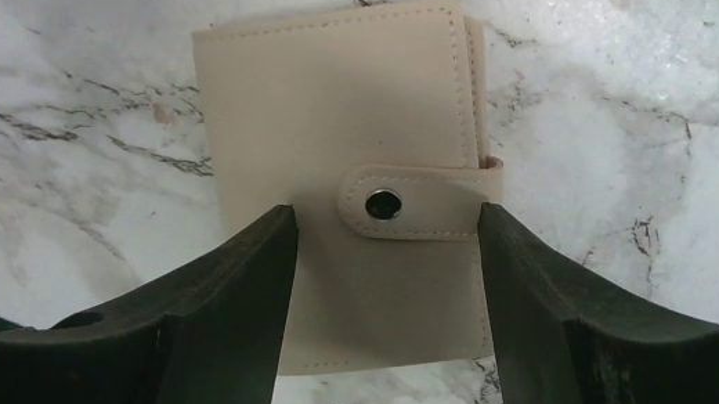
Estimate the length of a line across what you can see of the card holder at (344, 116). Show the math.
True size ≈ 10.3 cm
Edge pixels: (335, 12), (381, 367)
Size in pixels = √((381 − 335)² + (367 − 12)²) = 358 px
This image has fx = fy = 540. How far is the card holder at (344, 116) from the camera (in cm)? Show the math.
Depth = focal length × true size / size in pixels = 540 × 10.3 / 358 = 15.5 cm
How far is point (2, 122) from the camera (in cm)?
16.4
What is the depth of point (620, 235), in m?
0.171
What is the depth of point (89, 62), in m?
0.159
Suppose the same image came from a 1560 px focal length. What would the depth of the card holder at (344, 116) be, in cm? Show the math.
Depth = focal length × true size / size in pixels = 1560 × 10.3 / 358 = 44.9 cm
